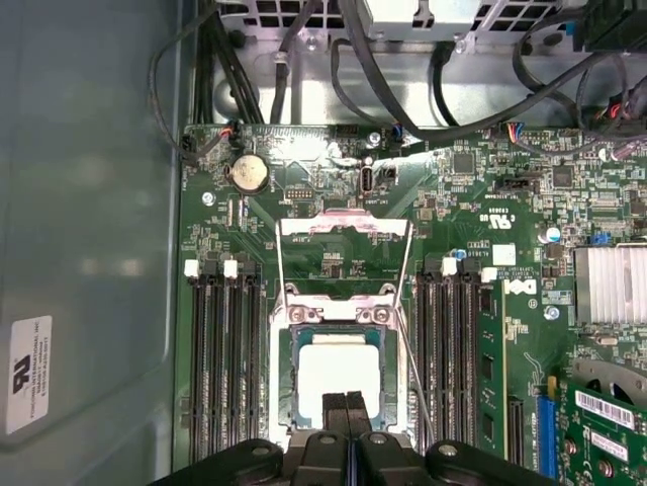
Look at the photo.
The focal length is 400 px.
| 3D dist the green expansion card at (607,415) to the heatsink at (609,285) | 0.075 metres |
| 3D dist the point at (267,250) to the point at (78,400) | 0.117 metres |
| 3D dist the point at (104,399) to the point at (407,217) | 0.170 metres |
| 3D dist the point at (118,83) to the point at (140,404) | 0.142 metres |
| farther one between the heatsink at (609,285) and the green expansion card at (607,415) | The heatsink |
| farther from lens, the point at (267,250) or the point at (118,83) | The point at (267,250) |
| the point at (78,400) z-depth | 0.136 metres |
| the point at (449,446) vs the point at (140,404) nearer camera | The point at (449,446) |
